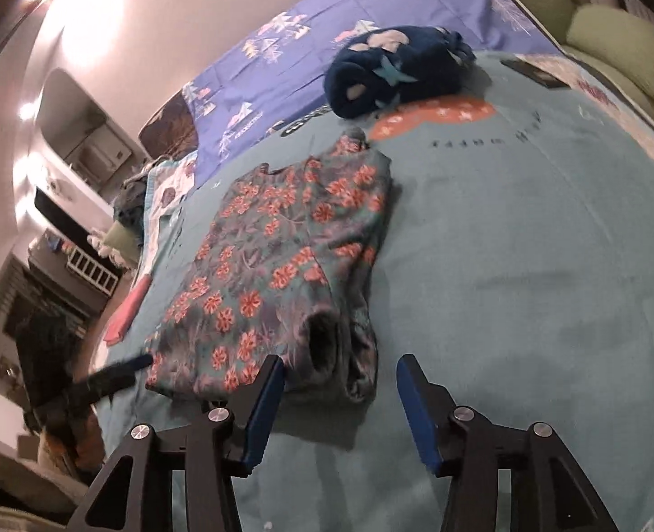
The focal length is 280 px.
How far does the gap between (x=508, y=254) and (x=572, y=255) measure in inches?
1.82

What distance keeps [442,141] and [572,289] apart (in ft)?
0.587

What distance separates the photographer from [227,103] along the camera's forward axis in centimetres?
106.5

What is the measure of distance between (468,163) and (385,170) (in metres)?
0.071

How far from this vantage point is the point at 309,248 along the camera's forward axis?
183 mm

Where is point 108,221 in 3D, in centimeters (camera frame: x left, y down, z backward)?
(230.0, -51.6, -223.7)

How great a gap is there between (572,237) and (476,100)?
8.98 inches

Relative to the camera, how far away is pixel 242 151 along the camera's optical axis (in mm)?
864

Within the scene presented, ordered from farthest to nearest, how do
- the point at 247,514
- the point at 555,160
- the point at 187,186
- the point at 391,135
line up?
the point at 187,186 → the point at 391,135 → the point at 555,160 → the point at 247,514

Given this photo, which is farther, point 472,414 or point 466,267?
point 466,267

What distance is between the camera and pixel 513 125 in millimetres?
206

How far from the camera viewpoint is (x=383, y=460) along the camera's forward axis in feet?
0.370

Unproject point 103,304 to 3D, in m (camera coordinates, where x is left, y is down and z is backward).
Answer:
(3.130, 0.448, -2.928)

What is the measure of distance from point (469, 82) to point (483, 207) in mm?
275

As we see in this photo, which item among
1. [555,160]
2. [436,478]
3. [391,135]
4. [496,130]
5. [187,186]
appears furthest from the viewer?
[187,186]

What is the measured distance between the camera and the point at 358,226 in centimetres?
19.1

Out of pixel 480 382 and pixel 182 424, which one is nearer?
pixel 480 382

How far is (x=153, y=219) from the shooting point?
1.087m

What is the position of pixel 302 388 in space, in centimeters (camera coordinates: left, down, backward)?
(1.3, 6.4, -13.6)

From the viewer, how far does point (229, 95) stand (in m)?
1.053

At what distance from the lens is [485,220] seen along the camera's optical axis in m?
0.162

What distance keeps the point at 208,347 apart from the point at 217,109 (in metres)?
1.296

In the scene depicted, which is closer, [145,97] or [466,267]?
[466,267]
